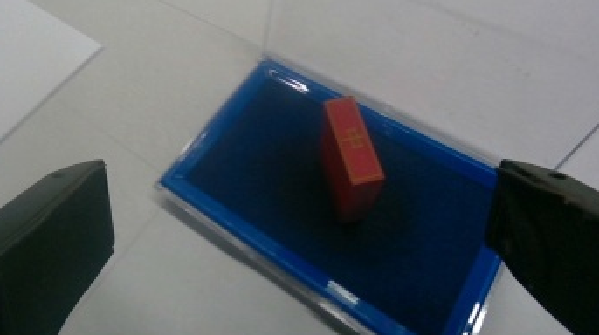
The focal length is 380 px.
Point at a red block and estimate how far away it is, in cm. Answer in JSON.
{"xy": [355, 175], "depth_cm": 11.9}
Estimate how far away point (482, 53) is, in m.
0.202
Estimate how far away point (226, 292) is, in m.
0.161
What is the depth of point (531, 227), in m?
0.077
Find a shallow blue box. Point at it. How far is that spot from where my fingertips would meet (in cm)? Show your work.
Where the fingertips would meet: pixel (293, 171), depth ≈ 11.2 cm
Shallow blue box: pixel (395, 271), depth ≈ 14.3 cm
Forward = object depth − fingertip depth = 14.3 − 11.2 = 3.1 cm
Right of the fingertips ≈ 4.1 cm
Down from the fingertips ≈ 3.9 cm
Total distance = √(forward² + right² + down²) = √(3.1² + 4.1² + 3.9²) = 6.5 cm
